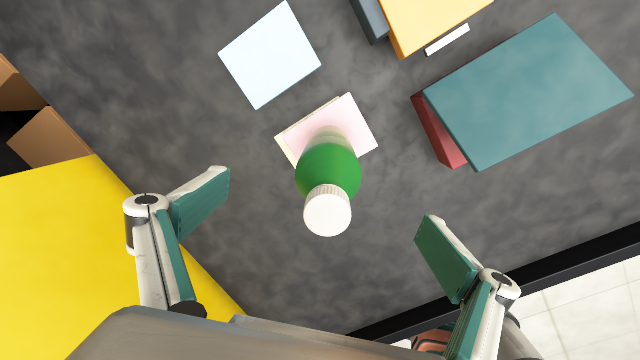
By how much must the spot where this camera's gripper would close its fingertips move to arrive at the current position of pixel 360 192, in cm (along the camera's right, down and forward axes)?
(7.3, 0.5, 27.0)

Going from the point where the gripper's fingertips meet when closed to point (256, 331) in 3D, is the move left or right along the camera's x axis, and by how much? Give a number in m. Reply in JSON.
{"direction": "left", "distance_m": 0.017}

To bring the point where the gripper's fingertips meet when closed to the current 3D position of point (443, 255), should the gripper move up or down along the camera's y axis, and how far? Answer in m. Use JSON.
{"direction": "down", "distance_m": 0.027}

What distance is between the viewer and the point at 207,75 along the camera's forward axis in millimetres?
381

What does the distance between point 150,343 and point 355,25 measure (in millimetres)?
414

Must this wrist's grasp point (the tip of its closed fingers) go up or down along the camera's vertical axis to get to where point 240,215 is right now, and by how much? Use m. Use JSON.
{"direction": "down", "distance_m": 0.054}

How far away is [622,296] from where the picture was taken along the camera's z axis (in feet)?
5.24

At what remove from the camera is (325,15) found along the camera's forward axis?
1.134ft

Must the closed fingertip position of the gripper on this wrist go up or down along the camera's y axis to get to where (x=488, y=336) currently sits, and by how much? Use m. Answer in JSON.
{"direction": "down", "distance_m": 0.041}

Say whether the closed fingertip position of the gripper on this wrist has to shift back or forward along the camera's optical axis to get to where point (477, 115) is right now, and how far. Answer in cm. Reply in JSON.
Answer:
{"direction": "forward", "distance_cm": 11.8}

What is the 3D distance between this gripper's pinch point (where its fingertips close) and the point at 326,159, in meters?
0.05

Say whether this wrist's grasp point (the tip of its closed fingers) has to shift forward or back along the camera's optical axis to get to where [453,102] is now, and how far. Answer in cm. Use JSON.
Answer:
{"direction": "forward", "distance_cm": 12.8}

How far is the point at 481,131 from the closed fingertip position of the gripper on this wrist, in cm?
24.1

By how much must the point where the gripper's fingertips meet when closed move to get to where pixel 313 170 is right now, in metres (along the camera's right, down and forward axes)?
(-0.010, -0.027, 0.030)

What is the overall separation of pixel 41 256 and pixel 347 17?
0.54 metres

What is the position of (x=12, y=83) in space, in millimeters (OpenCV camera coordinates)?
(-777, -244, 581)

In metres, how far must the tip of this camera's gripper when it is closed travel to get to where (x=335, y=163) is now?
0.05

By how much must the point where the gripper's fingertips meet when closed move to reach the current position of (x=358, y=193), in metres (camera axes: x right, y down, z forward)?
(0.070, 0.007, 0.271)

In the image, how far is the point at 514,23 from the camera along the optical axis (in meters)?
0.34

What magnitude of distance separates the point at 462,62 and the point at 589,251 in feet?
1.45
